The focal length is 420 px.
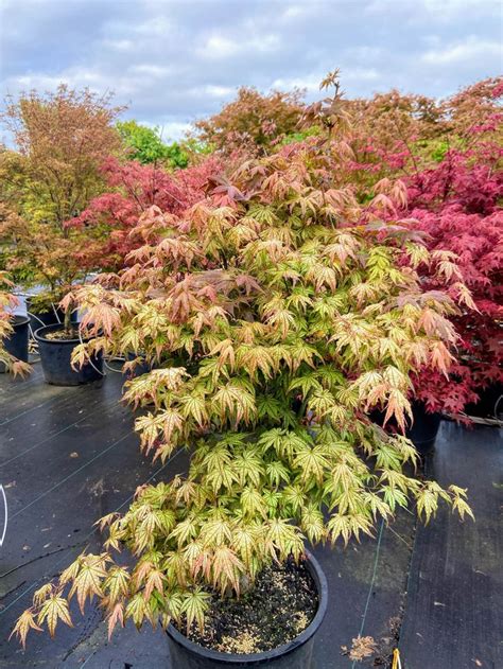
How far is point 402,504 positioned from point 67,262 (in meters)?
3.92

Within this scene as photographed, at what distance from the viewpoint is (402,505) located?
58.1 inches

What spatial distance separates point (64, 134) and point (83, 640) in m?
3.90

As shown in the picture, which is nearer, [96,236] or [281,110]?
[96,236]

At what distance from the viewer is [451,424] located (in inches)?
147

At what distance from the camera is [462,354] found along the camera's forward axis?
3221mm

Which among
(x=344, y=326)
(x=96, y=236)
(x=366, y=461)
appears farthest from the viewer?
(x=96, y=236)

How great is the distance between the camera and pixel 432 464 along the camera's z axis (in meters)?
3.21

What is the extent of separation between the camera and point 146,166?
4062mm

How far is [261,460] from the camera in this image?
1.48 meters

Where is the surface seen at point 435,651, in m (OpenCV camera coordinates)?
(0.81, 1.39, 1.86)

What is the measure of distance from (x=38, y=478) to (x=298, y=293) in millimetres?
2533

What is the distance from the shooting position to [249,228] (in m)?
1.48

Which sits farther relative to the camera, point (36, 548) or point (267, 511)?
point (36, 548)

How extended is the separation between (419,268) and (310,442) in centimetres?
185

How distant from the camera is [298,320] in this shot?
1.46 m

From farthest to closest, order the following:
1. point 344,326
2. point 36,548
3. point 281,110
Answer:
point 281,110
point 36,548
point 344,326

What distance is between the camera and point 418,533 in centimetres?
253

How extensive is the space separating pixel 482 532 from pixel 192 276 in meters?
2.38

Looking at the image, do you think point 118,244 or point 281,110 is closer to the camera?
point 118,244

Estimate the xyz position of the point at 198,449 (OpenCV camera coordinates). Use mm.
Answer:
(-194, 424, 1567)

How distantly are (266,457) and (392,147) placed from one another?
317 cm

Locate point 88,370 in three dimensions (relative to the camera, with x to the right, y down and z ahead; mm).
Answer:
(-1688, 374, 4395)
